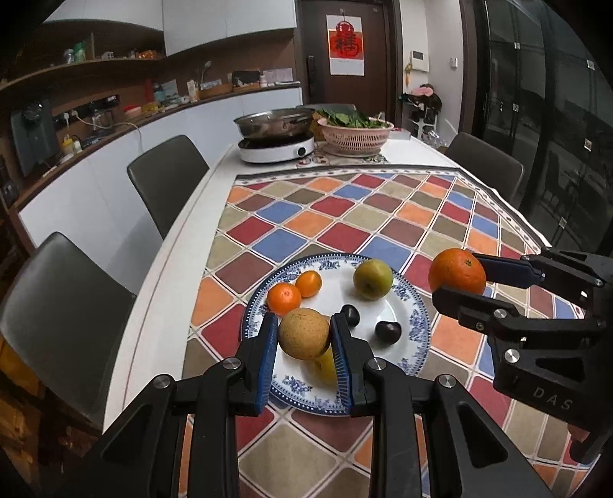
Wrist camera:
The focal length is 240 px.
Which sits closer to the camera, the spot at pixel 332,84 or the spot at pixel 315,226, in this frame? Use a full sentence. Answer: Of the two, the spot at pixel 332,84 and the spot at pixel 315,226, the one nearest the camera is the spot at pixel 315,226.
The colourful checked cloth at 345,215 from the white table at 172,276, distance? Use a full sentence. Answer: The Euclidean distance from the colourful checked cloth at 345,215 to the white table at 172,276 measures 32.7 cm.
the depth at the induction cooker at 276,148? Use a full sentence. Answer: The z-distance from the camera to the induction cooker at 276,148 is 61.1 cm.
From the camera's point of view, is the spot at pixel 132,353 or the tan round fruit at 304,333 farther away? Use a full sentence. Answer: Of the tan round fruit at 304,333 and the spot at pixel 132,353, the one sitting further away is the spot at pixel 132,353.
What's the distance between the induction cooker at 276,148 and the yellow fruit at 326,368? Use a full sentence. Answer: Between the induction cooker at 276,148 and the yellow fruit at 326,368, the distance is 59.7 cm.
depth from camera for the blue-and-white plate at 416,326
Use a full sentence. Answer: The depth of the blue-and-white plate at 416,326 is 24.1 cm.
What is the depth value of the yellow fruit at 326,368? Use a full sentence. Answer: The estimated depth of the yellow fruit at 326,368 from the camera is 19.1 cm.
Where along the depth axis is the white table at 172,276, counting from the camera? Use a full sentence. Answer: From the viewpoint of this photo, the white table at 172,276 is 34.5 cm away.
